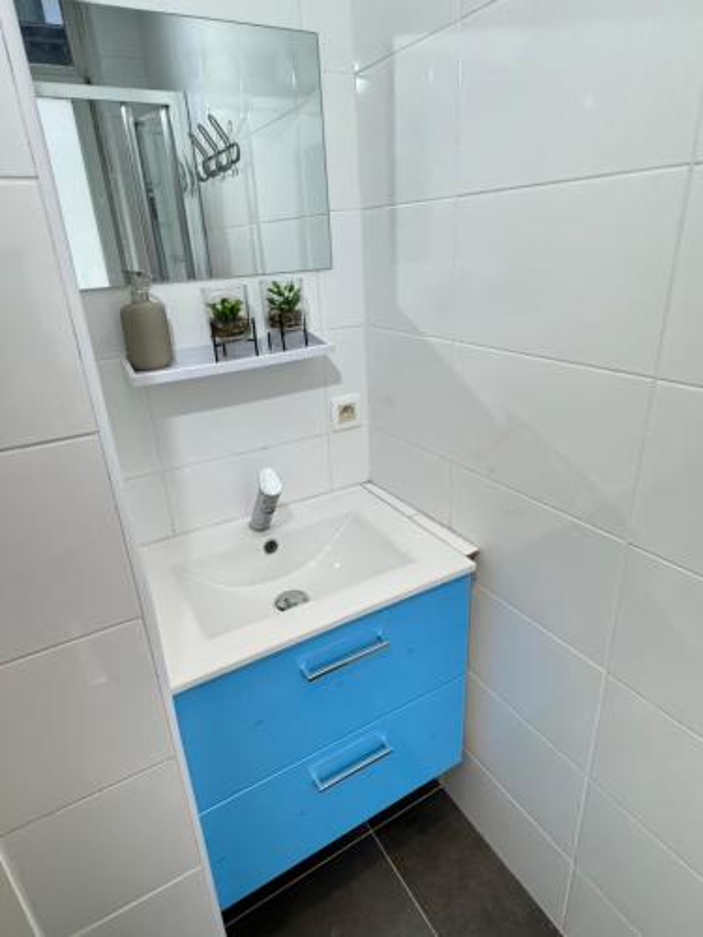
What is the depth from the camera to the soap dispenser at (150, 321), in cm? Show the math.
Edge pixels: (136, 270), (153, 371)
True span across the line of sight ≈ 19.0 cm
Apparent span = √((153 - 136)² + (371 - 270)²) = 102 px
Focal length ≈ 540 px
Depth = focal length × true span / apparent span = 540 × 19.0 / 102 = 100.6 cm
